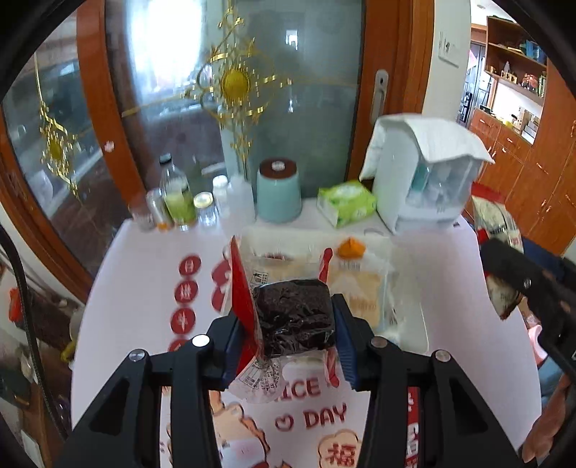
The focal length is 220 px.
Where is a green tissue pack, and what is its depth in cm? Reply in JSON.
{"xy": [346, 203], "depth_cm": 51.2}
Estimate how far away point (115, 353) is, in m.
0.313
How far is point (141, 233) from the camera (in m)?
0.542
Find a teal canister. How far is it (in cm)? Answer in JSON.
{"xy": [279, 191], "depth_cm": 48.8}
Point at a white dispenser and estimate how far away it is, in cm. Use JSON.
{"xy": [428, 180], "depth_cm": 43.1}
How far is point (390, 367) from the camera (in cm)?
6.0
